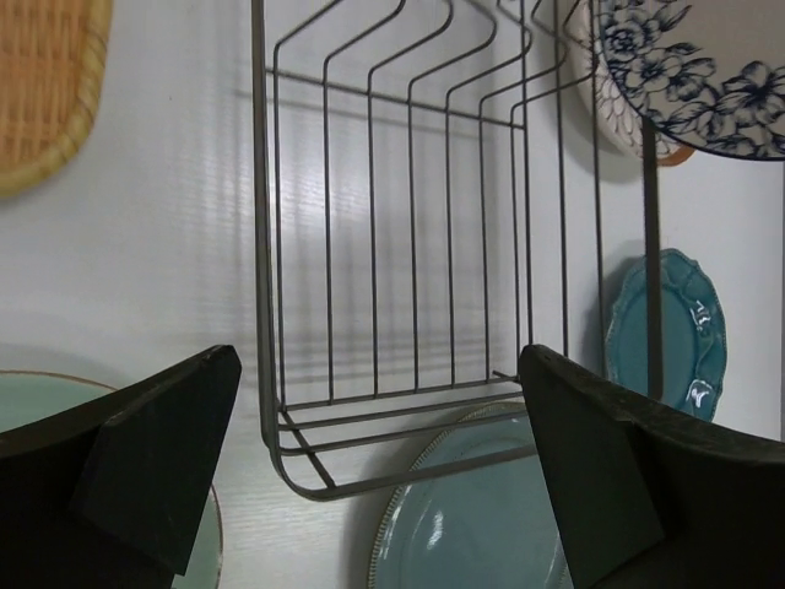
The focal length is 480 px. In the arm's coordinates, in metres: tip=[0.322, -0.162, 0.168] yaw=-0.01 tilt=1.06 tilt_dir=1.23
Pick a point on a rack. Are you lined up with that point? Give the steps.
Rack: at (405, 246)
Spot straight below the gripper: (255, 347)
Error right in the image ~ 0.101 m
Error up in the image ~ 0.070 m
Image right, in the arm's axes = (cos(yaw), sin(yaw)) = (cos(-0.01), sin(-0.01)) = (1.000, -0.010)
Image up, in the arm's axes = (-sin(yaw), cos(yaw)) = (0.010, 1.000)
Move = error right * image right + error up * image up = 0.101 * (1.000, -0.010) + 0.070 * (0.010, 1.000) = (0.102, 0.069) m
New position = tip + move = (0.322, -0.162) + (0.102, 0.069) = (0.424, -0.093) m
Distance to move = sqrt(0.102**2 + 0.069**2) = 0.123 m
Lined up (within 0.02 m)? 0.123 >= 0.02, so no
